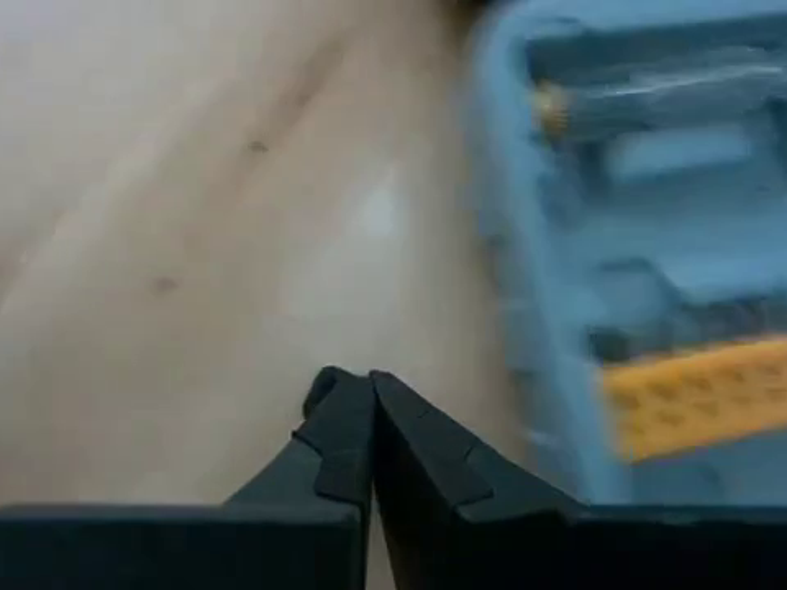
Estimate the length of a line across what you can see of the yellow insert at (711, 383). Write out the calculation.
True size ≈ 1.9 cm
Edge pixels: (703, 344), (723, 439)
Size in pixels = √((723 − 703)² + (439 − 344)²) = 97 px
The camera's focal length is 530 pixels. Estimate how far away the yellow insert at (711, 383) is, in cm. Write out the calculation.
Depth = focal length × true size / size in pixels = 530 × 1.9 / 97 = 10.4 cm
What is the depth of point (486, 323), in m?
0.114
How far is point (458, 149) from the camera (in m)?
0.117
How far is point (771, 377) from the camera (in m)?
0.107
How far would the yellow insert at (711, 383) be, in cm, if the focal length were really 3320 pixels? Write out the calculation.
Depth = focal length × true size / size in pixels = 3320 × 1.9 / 97 = 65.0 cm
